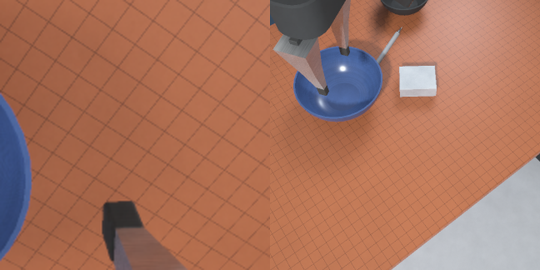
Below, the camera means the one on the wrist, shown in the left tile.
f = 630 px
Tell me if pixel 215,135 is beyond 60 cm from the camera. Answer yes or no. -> No
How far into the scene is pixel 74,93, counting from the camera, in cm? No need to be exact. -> Around 35 cm
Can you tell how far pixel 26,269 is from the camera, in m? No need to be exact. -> Around 0.39 m
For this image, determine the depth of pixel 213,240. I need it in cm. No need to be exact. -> Around 41 cm
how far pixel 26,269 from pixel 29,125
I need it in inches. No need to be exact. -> Around 4 in
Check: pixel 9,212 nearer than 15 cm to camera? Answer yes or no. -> No
